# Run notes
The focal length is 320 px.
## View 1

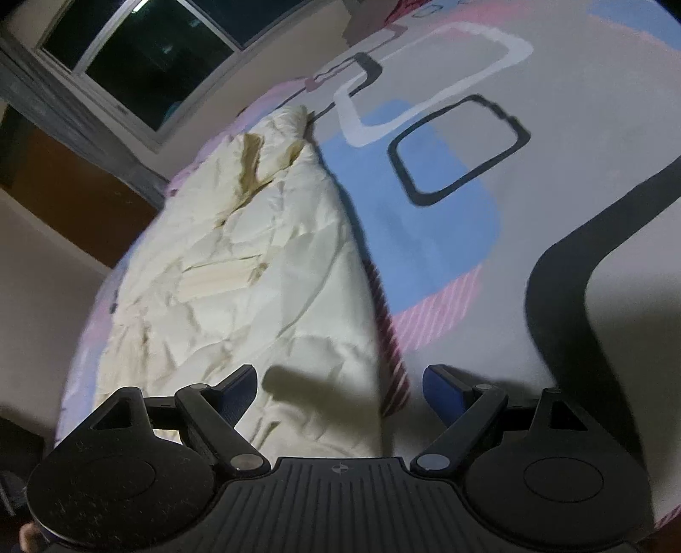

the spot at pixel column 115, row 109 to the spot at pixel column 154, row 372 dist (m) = 2.227
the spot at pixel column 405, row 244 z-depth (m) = 0.216
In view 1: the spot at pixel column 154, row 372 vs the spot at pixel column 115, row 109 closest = spot at pixel column 154, row 372
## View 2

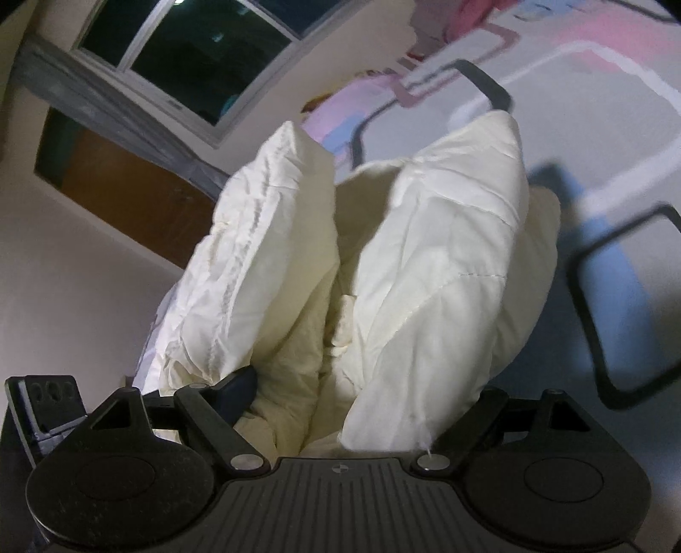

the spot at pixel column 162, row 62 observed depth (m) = 1.352
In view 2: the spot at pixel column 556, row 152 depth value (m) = 0.186
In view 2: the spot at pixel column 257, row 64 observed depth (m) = 1.476
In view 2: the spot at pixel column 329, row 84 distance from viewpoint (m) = 1.535
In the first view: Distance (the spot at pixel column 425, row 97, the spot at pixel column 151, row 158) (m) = 2.204
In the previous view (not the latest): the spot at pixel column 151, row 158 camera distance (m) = 1.782
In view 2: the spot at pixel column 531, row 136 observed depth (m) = 0.211
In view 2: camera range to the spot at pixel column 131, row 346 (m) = 2.034
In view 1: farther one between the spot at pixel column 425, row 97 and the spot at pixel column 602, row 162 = spot at pixel column 425, row 97
